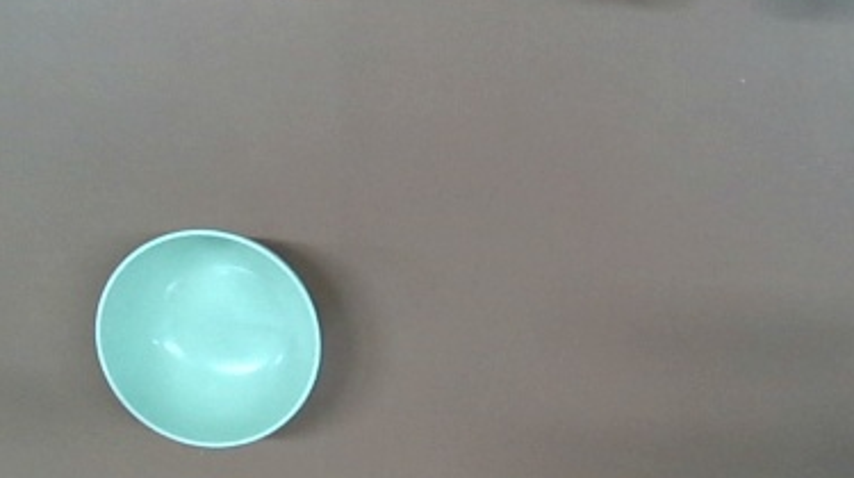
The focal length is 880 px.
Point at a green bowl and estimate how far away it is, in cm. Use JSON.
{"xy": [210, 344], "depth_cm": 57.9}
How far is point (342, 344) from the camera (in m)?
0.583
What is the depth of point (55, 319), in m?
0.582
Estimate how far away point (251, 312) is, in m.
0.574
